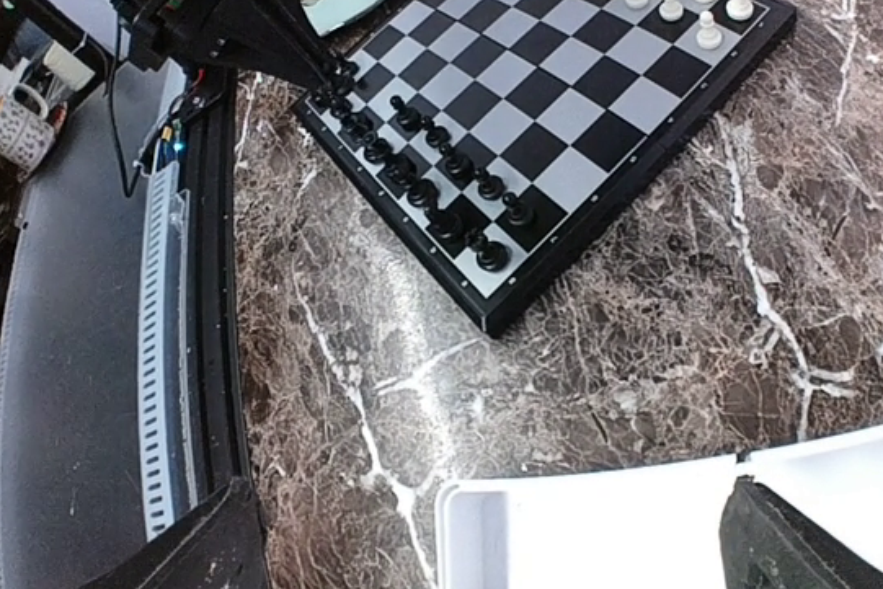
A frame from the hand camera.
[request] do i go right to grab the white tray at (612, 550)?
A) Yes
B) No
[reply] A
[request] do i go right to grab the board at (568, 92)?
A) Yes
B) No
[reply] A
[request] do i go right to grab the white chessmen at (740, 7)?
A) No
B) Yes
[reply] B
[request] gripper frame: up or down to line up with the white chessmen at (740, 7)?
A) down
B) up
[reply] B
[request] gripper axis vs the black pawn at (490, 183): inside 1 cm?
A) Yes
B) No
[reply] B
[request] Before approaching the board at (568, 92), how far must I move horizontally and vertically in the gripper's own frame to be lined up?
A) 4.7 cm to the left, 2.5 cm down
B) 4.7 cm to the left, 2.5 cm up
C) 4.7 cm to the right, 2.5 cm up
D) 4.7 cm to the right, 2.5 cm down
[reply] C
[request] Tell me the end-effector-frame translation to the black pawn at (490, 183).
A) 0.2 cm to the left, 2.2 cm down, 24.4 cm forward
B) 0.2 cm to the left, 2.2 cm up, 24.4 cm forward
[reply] A
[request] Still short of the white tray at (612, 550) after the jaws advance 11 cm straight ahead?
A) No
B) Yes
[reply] A
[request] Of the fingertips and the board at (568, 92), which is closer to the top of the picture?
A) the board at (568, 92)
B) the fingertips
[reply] A
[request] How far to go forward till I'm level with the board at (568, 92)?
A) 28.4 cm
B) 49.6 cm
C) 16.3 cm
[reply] A
